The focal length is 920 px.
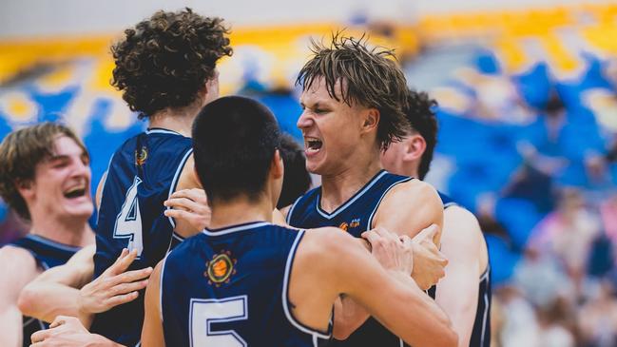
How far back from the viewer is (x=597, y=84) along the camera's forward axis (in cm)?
1459

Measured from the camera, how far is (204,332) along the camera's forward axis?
306 centimetres

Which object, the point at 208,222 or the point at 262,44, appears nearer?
the point at 208,222

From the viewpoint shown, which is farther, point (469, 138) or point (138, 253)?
point (469, 138)

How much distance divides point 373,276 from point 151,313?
2.69 feet

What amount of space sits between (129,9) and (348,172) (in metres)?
15.9

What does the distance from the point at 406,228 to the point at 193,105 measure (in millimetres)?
1067

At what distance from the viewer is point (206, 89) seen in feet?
13.0

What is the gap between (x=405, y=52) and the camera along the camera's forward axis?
16500mm

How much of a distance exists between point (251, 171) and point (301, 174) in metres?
2.04

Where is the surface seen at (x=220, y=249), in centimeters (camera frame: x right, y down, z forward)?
(-30, 26, 311)

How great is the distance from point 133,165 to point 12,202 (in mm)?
1854

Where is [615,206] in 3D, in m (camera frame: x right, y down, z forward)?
(3.71, 0.40, 11.12)

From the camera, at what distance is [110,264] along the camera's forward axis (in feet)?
13.1

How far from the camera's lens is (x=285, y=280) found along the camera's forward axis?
9.85ft

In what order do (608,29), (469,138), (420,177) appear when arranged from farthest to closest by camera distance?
(608,29) > (469,138) > (420,177)

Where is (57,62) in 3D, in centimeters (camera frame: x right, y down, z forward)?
(-513, -227, 1880)

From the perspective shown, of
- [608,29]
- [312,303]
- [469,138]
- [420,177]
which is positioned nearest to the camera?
[312,303]

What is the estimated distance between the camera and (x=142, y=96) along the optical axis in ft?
13.0

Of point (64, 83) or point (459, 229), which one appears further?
point (64, 83)

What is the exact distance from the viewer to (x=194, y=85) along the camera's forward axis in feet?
12.8

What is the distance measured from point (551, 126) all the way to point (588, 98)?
129 centimetres

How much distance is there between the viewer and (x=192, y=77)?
3.90 metres
